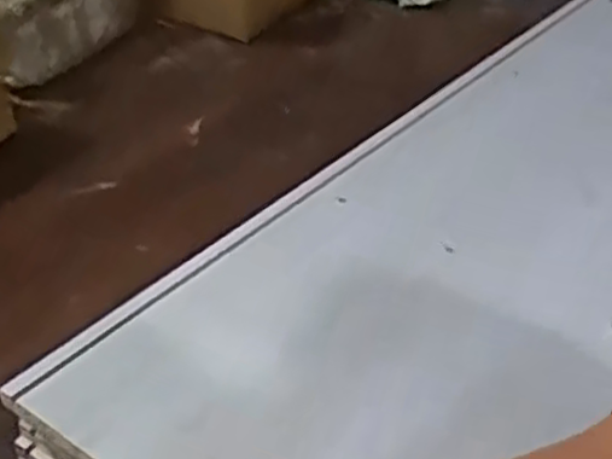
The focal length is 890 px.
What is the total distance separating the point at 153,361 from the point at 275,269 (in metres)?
0.11

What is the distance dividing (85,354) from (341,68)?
664 millimetres

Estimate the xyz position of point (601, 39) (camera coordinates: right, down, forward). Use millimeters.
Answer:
(308, -197, 920)

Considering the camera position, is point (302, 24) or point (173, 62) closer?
point (173, 62)

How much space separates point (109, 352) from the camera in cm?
53.8

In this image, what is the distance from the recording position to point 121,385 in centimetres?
51.3

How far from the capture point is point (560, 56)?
34.35 inches

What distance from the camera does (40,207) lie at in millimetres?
782

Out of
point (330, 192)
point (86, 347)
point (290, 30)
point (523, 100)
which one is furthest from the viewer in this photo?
point (290, 30)

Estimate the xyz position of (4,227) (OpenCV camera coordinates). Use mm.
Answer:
(-248, -1, 736)

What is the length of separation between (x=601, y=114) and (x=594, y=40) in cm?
7.8

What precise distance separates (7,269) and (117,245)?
0.11 m

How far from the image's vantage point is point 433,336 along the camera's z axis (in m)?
0.57

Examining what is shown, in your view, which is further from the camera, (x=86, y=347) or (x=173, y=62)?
(x=173, y=62)

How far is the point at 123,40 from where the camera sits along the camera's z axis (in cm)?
110.3

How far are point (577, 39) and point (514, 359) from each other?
0.46 metres

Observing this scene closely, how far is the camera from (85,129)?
890mm

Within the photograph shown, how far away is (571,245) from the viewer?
38.39 inches

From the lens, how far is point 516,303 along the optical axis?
0.97 meters

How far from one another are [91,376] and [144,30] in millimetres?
676

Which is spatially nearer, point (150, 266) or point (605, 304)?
point (150, 266)

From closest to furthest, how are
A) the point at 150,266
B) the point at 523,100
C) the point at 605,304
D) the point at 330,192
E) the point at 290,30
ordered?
the point at 330,192 < the point at 150,266 < the point at 523,100 < the point at 605,304 < the point at 290,30

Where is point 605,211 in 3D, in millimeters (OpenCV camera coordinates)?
(337, -19, 990)
